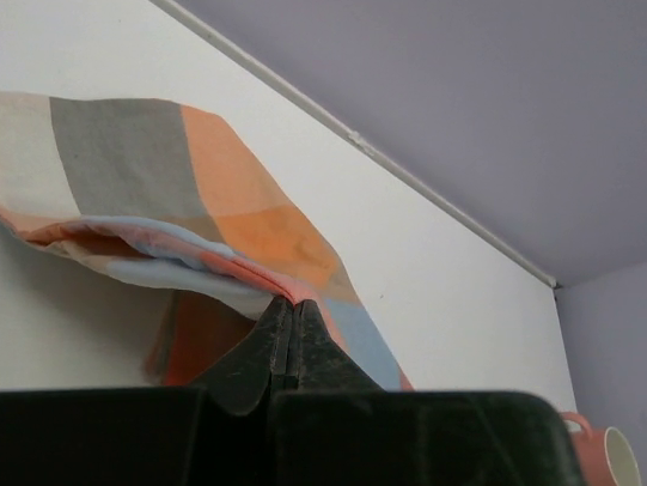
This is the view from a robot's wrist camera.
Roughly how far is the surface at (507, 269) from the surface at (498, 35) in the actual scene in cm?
38.6 cm
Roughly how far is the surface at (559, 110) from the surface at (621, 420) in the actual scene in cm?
51.2 cm
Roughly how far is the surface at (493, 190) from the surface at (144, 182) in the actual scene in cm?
52.7 cm
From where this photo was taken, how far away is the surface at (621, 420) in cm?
74.4 cm
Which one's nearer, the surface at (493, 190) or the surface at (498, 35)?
the surface at (498, 35)
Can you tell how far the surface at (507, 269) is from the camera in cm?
76.6 cm
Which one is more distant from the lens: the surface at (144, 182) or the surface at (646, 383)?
the surface at (646, 383)
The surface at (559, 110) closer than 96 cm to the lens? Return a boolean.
true
